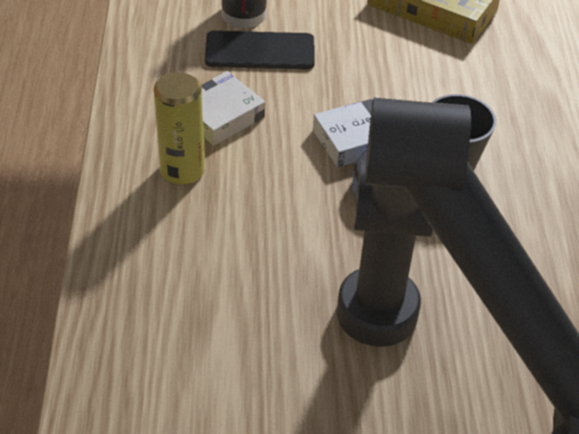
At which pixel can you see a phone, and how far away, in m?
(260, 50), 1.406 m

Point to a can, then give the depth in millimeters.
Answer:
(179,127), 1175 millimeters

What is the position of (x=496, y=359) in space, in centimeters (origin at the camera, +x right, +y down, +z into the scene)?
(21.4, 14.7, 109.7)

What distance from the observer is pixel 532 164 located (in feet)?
4.237

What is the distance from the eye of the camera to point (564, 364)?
851 millimetres

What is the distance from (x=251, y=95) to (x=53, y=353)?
1.380 feet

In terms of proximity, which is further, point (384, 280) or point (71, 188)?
point (71, 188)

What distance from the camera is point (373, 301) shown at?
1.074m

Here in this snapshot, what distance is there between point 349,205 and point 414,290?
16.6cm

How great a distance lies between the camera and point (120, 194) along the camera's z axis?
1.234 metres

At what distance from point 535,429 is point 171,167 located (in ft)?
1.627

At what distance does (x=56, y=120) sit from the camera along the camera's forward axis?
2642 mm

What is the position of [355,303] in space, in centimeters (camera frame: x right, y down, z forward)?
(6.9, 8.9, 109.6)

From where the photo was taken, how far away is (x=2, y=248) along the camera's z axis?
236.1 centimetres

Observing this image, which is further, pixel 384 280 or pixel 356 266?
pixel 356 266

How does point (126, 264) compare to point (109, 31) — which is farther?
point (109, 31)

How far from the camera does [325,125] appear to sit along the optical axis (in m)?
1.286

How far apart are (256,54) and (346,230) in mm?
317

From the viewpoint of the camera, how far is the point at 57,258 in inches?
92.41
